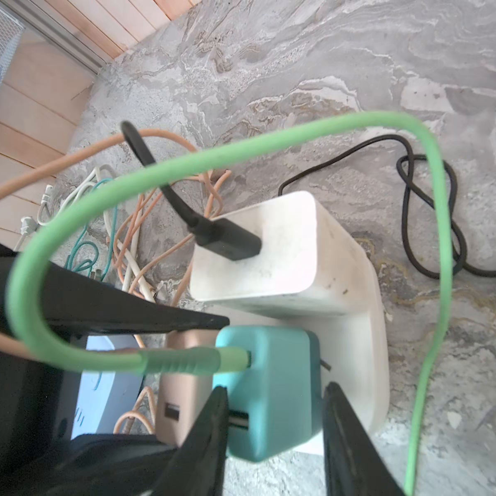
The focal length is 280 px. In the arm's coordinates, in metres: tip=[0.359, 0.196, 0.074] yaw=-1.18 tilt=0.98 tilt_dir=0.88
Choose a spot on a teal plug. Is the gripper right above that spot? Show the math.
Teal plug: pixel (276, 391)
Where the gripper would land: (265, 401)
Error right in the picture ≈ 0.003 m
Error up in the picture ≈ 0.003 m
Picture right, in the arm's axes = (cos(yaw), sin(yaw)) = (cos(-1.18), sin(-1.18)) = (0.381, -0.925)
Picture up, in the arm's axes = (-sin(yaw), cos(yaw)) = (0.925, 0.381)
Move = error right · picture right + error up · picture up = 0.003 · (0.381, -0.925) + 0.003 · (0.925, 0.381) = (0.004, -0.002) m
New position = tip + move = (0.359, 0.196) + (0.004, -0.002) = (0.363, 0.194) m
Distance to move = √(0.004² + (-0.002)²) = 0.004 m
Lined up (within 0.02 m)? 0.004 < 0.02, so yes
